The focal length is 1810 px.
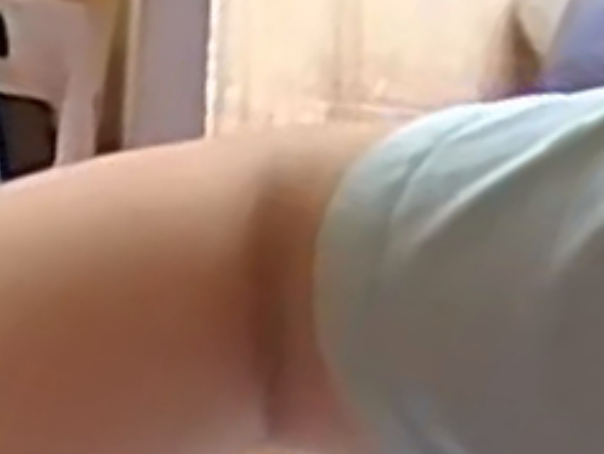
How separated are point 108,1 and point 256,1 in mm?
506

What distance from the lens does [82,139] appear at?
4.804ft

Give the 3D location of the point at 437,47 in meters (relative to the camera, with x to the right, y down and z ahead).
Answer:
(0.083, -0.113, 1.164)

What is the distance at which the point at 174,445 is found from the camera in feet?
1.50

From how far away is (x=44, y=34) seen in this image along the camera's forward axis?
138.0 centimetres

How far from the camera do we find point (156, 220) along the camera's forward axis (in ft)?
1.42

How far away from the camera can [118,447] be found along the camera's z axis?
448 mm

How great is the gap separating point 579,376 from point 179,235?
0.345 feet

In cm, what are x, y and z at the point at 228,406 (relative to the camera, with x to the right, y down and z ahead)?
(-1.9, 4.5, 45.6)

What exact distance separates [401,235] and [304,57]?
28.20 inches

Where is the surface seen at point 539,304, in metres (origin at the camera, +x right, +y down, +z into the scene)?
(0.048, 0.016, 0.379)

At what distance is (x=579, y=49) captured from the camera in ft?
3.53

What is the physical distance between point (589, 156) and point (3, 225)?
0.438ft

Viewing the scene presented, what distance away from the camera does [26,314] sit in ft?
1.35

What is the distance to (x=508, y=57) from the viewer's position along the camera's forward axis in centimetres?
118.4

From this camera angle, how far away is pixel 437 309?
15.54 inches

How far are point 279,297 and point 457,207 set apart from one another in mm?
63
